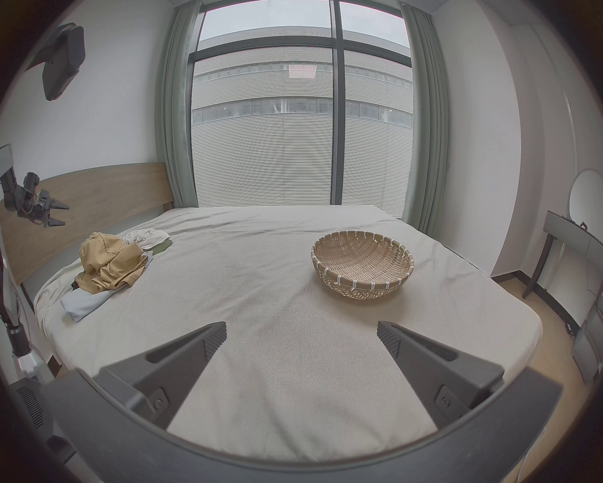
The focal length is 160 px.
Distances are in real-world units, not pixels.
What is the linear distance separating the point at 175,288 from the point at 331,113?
66.86 inches

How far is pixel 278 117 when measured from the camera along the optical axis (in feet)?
4.083

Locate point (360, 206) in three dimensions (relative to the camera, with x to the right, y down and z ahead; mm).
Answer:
(539, -326, 1400)

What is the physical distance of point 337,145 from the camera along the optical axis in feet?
4.145

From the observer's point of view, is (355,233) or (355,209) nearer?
(355,233)

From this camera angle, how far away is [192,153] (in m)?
1.308

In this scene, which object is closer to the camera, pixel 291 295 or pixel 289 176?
pixel 291 295

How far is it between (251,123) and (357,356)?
1719 millimetres

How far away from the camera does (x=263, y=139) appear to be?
1.317 m

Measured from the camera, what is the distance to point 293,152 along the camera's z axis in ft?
4.524

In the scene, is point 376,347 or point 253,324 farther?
point 253,324

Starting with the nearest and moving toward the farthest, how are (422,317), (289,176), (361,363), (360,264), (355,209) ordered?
(361,363) < (422,317) < (360,264) < (355,209) < (289,176)

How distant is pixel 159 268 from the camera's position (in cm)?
47.2

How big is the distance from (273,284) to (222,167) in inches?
56.78

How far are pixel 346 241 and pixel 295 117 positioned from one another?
1340mm

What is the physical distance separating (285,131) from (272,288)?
4.719ft

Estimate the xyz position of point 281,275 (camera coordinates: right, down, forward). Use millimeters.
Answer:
(-55, 93, 457)

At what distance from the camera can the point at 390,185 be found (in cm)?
140.4

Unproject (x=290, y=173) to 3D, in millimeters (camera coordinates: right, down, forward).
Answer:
(-99, -645, 1456)

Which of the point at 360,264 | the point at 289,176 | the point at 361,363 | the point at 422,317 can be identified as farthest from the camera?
the point at 289,176

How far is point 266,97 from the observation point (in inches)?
45.44

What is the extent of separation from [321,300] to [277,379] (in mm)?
196

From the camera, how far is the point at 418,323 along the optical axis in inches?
11.00
